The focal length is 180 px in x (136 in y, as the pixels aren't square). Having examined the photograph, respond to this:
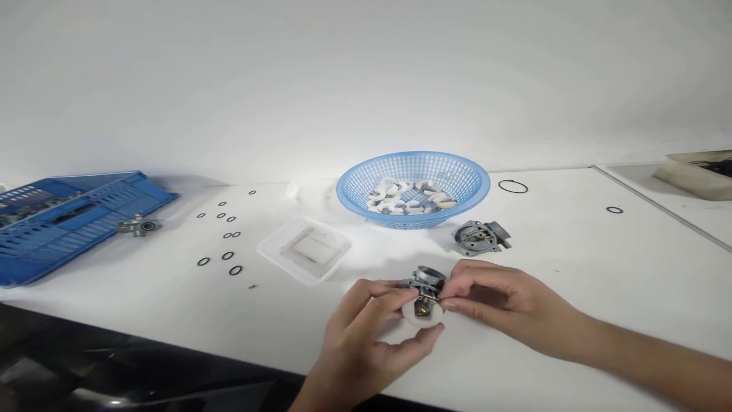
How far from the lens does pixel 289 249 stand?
0.367 metres

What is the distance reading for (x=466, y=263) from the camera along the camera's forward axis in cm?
22.2

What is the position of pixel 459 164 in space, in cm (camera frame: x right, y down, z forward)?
(18.7, -11.3, 37.9)

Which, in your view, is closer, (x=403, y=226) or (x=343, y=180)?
(x=403, y=226)

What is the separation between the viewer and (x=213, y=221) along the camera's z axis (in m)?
0.502

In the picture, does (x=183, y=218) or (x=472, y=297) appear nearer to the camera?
(x=472, y=297)

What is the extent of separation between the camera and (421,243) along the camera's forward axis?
326 millimetres

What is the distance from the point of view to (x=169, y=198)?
64.3cm

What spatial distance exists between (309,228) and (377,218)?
0.193 m

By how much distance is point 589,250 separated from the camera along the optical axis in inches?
11.65

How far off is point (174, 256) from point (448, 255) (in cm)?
59.8

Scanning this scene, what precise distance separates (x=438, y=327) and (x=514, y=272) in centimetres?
11.1

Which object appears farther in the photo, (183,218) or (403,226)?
(183,218)

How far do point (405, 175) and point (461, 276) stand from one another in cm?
34.9

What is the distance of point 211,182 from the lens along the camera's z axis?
74.0cm

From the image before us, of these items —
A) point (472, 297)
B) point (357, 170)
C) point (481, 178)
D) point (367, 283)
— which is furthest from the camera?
point (357, 170)

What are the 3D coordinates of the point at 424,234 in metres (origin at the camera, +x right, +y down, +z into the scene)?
(0.104, 0.074, 0.342)

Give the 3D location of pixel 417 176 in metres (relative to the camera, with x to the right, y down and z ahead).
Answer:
(0.123, -0.098, 0.470)

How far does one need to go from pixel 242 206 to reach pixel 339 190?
37.0cm

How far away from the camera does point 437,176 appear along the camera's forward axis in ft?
1.449

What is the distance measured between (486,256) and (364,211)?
0.218 metres

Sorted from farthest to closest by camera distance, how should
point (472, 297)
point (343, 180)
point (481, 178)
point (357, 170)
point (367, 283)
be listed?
point (357, 170) → point (343, 180) → point (481, 178) → point (472, 297) → point (367, 283)

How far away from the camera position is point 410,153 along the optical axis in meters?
0.440
